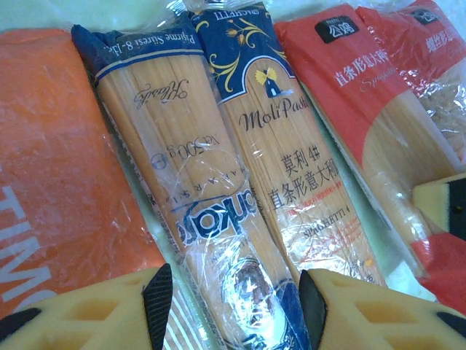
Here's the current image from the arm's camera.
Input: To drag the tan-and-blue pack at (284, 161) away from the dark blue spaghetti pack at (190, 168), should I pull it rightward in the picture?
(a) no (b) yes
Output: b
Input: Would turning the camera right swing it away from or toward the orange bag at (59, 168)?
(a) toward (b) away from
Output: b
